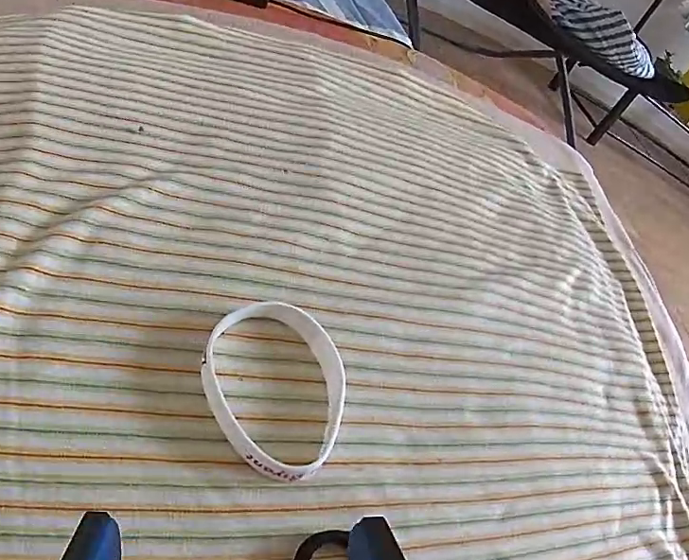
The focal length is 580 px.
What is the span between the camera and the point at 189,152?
0.940ft

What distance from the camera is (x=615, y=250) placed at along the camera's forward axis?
0.478 meters

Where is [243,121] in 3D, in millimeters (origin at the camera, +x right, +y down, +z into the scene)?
(-54, -92, 323)

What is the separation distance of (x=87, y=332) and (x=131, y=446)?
0.048 meters

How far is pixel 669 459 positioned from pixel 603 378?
0.077 metres

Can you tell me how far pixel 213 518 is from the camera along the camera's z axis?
0.181 metres

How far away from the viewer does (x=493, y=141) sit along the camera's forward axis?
0.470 metres

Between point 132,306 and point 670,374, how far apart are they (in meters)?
0.407

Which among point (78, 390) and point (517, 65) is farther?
point (517, 65)

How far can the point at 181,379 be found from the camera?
0.208 m

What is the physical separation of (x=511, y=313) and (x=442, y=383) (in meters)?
0.085

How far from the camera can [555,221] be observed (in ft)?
1.442

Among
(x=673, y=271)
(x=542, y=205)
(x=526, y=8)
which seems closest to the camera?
(x=542, y=205)

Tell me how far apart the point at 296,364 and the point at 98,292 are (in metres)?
0.085

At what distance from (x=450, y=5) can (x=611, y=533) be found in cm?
187.6

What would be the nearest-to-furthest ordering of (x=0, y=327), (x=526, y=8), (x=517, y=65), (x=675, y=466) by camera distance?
(x=0, y=327) → (x=675, y=466) → (x=526, y=8) → (x=517, y=65)

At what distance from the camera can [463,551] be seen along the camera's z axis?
0.728 ft

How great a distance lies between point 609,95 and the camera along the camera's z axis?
2048 millimetres

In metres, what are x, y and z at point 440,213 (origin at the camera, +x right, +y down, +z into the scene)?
(0.060, -0.042, 0.362)

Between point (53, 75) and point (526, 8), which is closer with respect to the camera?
point (53, 75)

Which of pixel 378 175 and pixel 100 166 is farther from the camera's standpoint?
pixel 378 175

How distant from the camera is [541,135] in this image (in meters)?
0.562

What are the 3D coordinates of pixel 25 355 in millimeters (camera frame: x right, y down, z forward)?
(-111, 24, 182)
